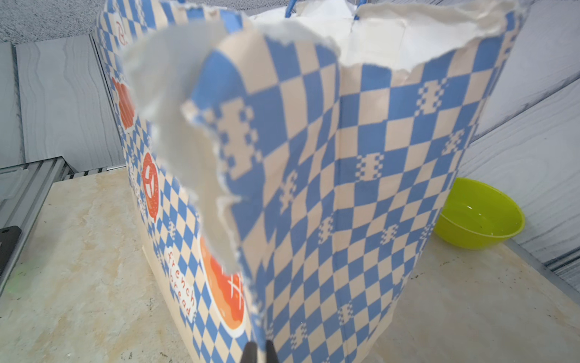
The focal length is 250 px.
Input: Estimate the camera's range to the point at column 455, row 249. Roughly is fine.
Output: 0.36m
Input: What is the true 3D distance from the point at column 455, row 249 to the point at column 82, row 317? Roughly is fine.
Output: 0.50m
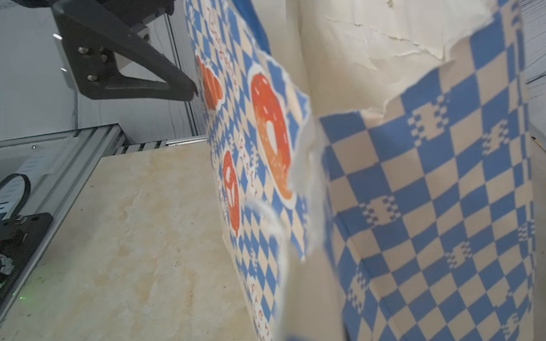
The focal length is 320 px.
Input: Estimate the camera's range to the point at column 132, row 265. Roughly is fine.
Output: 0.42m
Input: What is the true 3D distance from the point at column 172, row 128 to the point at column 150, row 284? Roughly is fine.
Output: 0.33m
